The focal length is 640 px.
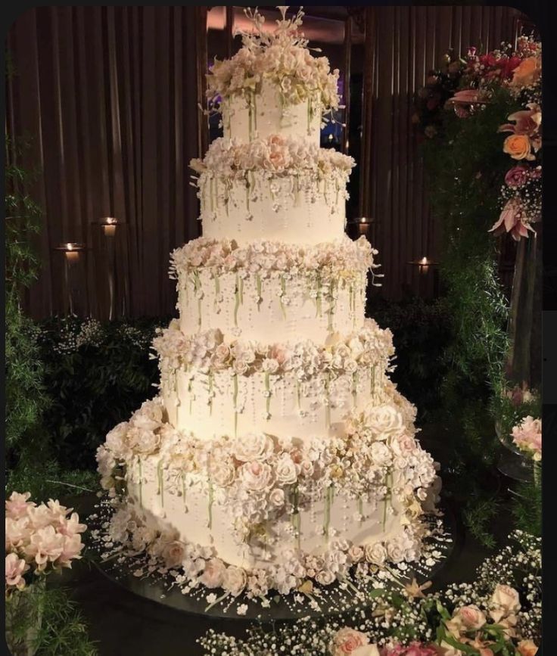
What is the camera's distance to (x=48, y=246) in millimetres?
2865

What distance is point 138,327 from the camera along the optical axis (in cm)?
330

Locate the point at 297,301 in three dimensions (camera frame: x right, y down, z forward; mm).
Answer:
(75, -108, 2607)

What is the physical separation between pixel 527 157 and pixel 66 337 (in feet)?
7.60

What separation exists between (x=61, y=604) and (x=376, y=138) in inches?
90.5

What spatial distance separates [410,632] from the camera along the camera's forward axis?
233 centimetres

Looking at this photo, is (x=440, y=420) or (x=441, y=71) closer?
(x=441, y=71)

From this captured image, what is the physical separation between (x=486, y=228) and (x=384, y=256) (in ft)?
1.55

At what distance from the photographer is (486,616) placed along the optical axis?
94.2 inches

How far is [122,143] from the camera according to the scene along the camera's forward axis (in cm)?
308

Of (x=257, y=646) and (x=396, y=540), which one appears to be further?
(x=396, y=540)

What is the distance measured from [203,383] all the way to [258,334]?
313 mm

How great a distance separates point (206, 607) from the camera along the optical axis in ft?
8.41

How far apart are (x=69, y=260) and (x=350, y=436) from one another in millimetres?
1469

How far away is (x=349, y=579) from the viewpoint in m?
2.71

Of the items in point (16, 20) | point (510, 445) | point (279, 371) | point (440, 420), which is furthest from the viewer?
point (440, 420)

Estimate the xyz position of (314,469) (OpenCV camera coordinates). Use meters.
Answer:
(0.15, 0.58, 2.62)

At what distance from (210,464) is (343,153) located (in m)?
1.47

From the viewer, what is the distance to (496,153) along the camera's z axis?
270cm

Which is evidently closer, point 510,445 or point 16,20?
point 16,20

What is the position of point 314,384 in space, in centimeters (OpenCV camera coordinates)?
(15, 23, 263)

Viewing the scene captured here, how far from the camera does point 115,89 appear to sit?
9.98ft

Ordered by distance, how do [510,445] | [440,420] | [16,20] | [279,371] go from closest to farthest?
1. [16,20]
2. [279,371]
3. [510,445]
4. [440,420]
